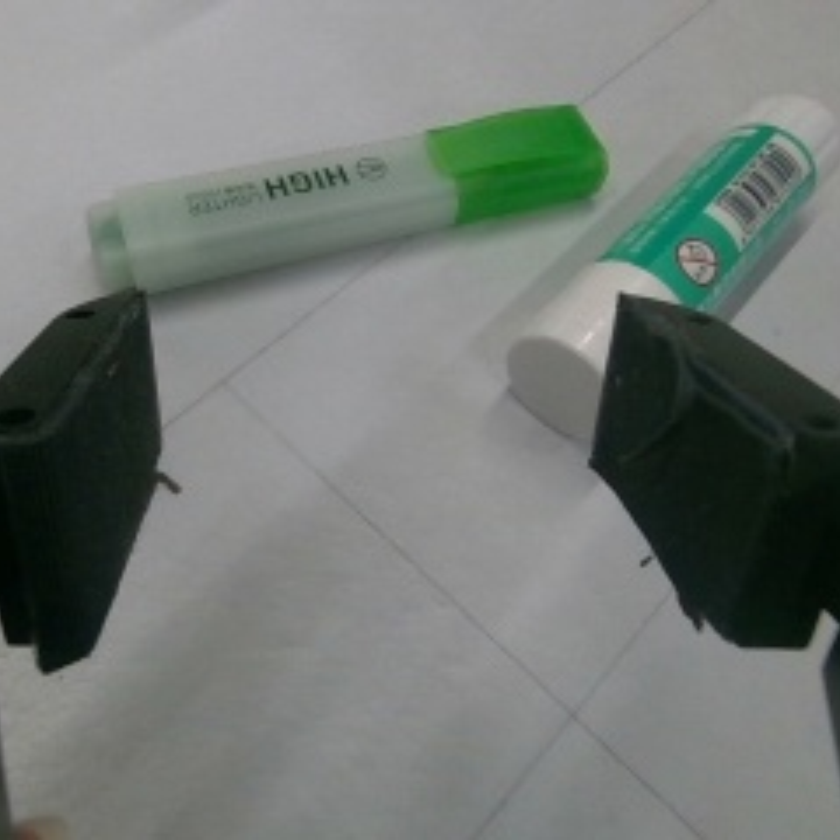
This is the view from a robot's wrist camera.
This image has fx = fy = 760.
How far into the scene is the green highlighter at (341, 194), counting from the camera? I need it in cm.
17

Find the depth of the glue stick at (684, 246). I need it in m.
0.15

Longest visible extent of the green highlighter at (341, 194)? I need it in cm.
12

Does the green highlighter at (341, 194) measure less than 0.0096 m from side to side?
No

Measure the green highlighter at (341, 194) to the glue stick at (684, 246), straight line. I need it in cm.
7

